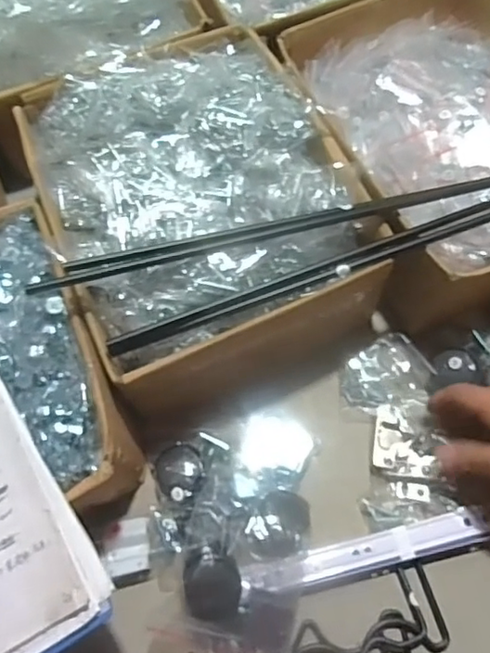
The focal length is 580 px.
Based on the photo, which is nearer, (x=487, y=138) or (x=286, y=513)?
(x=286, y=513)

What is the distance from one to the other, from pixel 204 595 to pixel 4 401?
0.671 feet

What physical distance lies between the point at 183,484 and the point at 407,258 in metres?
0.265

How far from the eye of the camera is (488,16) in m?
0.607

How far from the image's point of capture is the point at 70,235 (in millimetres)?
503

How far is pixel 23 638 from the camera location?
37.9cm

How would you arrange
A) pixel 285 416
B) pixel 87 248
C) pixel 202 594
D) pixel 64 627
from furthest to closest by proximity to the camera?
pixel 285 416 > pixel 87 248 > pixel 202 594 > pixel 64 627

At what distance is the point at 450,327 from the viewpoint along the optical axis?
55.4cm

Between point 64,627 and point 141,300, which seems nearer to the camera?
point 64,627

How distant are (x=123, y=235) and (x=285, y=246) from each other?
135 millimetres

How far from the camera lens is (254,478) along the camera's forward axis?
519mm

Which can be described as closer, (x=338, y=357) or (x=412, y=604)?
(x=412, y=604)

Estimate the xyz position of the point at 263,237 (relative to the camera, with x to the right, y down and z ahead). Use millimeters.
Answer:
(15, -73, 473)

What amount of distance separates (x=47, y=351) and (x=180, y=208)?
0.156 metres

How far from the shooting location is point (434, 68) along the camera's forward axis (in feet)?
1.941

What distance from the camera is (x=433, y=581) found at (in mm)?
500

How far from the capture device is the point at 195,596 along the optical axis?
0.445 metres

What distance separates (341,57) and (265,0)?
177 millimetres

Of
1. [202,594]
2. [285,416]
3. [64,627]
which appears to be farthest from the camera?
[285,416]

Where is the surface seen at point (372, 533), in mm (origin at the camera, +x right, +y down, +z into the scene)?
(106, 171, 499)

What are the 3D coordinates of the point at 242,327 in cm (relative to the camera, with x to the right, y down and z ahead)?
(-0.2, 0.1, 46.8)

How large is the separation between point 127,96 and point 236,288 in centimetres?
21.8

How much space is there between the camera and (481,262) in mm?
523
